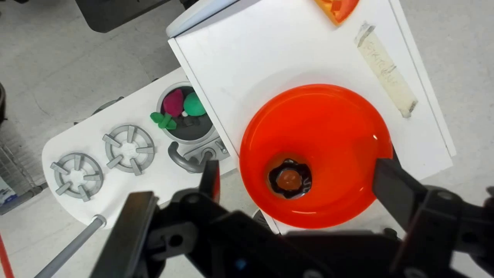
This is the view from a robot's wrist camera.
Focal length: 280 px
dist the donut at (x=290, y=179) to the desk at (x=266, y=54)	154 millimeters
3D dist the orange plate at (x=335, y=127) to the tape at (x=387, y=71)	89 millimeters
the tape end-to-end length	121 millimeters
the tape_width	25 millimeters
